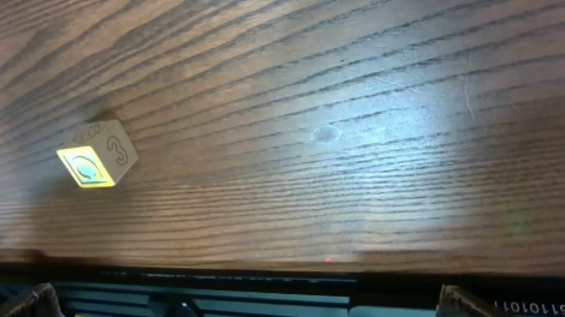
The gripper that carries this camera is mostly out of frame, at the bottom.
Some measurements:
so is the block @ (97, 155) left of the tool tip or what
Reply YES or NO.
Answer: YES
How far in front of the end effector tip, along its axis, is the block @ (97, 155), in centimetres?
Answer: The block @ (97, 155): 13 centimetres.
